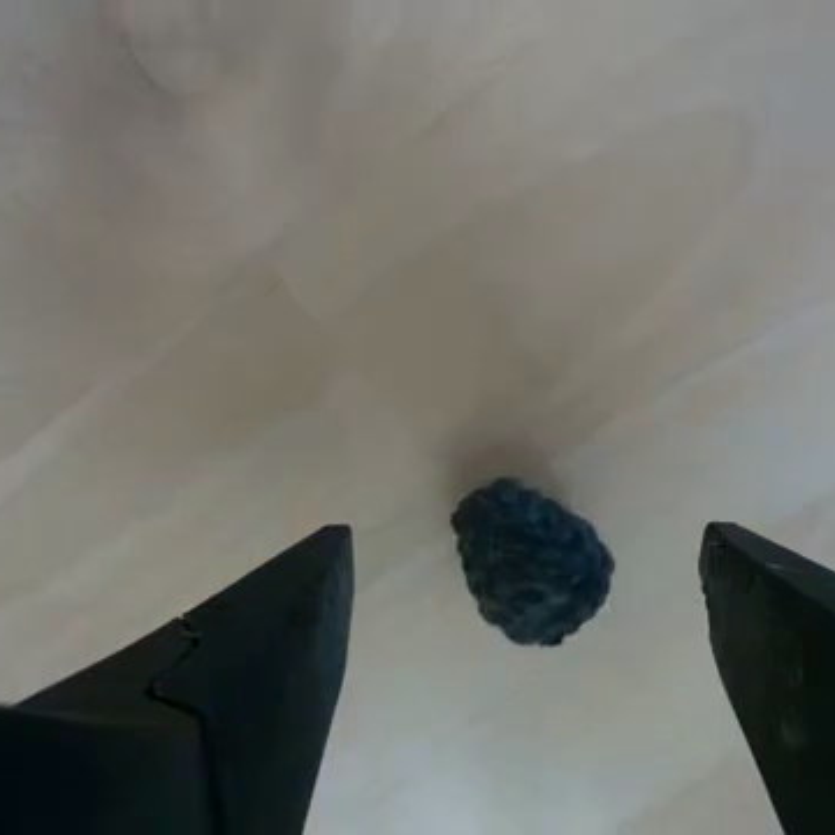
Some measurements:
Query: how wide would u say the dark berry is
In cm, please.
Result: 2.9 centimetres.
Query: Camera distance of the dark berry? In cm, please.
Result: 12.3 centimetres.
